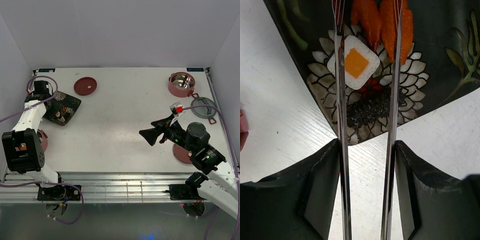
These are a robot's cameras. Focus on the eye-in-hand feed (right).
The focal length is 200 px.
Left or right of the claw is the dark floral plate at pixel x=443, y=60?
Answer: right
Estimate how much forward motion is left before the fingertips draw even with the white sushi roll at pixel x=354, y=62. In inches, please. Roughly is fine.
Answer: 3 in
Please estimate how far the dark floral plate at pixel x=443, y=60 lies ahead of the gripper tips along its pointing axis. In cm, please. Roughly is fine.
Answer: 12 cm
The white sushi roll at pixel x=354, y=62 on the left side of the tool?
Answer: yes
